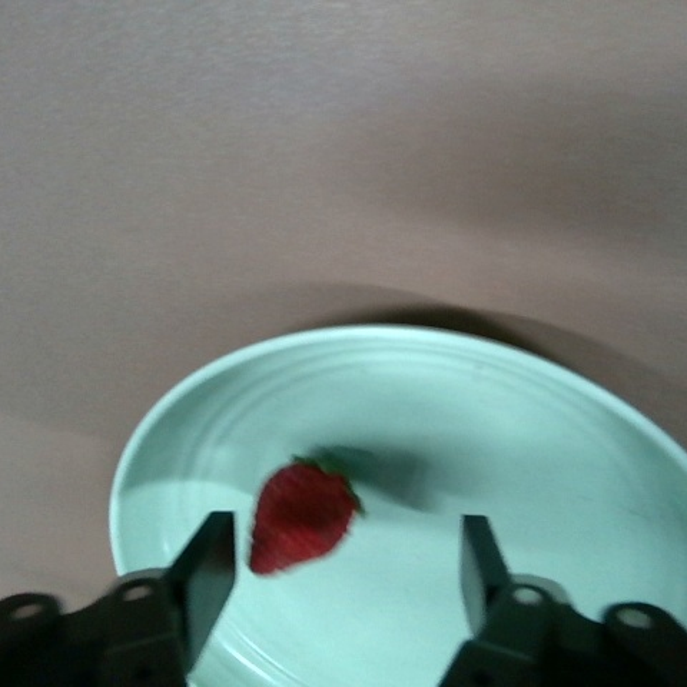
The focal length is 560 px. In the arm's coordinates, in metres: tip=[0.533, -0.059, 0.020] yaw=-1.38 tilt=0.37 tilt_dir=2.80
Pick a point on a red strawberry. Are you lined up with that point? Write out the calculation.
Red strawberry: at (309, 504)
Where the gripper would land: (364, 508)
Gap right in the picture ≈ -0.008 m
Gap up in the picture ≈ 0.023 m
Picture right, in the arm's axes = (cos(yaw), sin(yaw)) = (cos(-1.38), sin(-1.38)) = (0.190, -0.982)
Picture up, in the arm's axes = (-sin(yaw), cos(yaw)) = (0.982, 0.190)
Move = gap right * picture right + gap up * picture up = -0.008 * (0.190, -0.982) + 0.023 * (0.982, 0.190) = (0.021, 0.012) m
Goal = tip + move = (0.533, -0.059) + (0.021, 0.012) = (0.554, -0.047) m
Distance to move = sqrt(0.021^2 + 0.012^2) = 0.024 m
Lined up (within 0.02 m)? 0.024 >= 0.02, so no
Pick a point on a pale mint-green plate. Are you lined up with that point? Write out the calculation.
Pale mint-green plate: at (452, 422)
Where the gripper would land: (364, 508)
Gap right in the picture ≈ 0.029 m
Gap up in the picture ≈ 0.037 m
Picture right, in the arm's axes = (cos(yaw), sin(yaw)) = (cos(-1.38), sin(-1.38)) = (0.190, -0.982)
Picture up, in the arm's axes = (-sin(yaw), cos(yaw)) = (0.982, 0.190)
Move = gap right * picture right + gap up * picture up = 0.029 * (0.190, -0.982) + 0.037 * (0.982, 0.190) = (0.042, -0.021) m
Goal = tip + move = (0.533, -0.059) + (0.042, -0.021) = (0.575, -0.080) m
Distance to move = sqrt(0.042^2 + (-0.021)^2) = 0.047 m
Lined up (within 0.02 m)? 0.047 >= 0.02, so no
